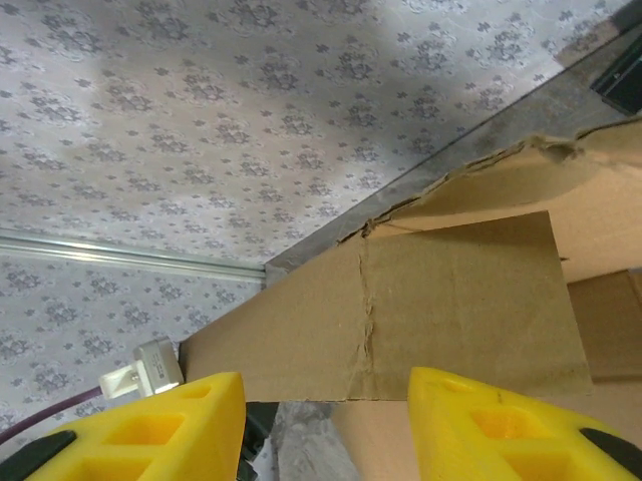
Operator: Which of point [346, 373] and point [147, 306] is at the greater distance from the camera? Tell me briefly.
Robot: Point [147, 306] is farther.
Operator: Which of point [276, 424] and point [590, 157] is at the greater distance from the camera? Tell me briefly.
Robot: Point [276, 424] is farther.
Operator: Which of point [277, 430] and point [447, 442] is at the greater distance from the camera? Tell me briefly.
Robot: Point [277, 430] is farther.
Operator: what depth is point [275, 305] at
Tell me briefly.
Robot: Roughly 6.7 inches.
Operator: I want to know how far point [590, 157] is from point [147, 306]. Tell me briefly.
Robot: roughly 33.6 inches
